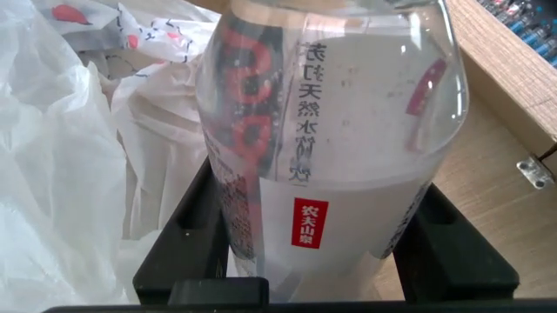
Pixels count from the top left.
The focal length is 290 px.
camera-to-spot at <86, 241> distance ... 120 mm
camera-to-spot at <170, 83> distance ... 284 mm
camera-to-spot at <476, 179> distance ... 302 mm
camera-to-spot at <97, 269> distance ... 116 mm
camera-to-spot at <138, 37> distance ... 261 mm
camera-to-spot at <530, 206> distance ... 282 mm
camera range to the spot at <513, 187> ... 289 mm
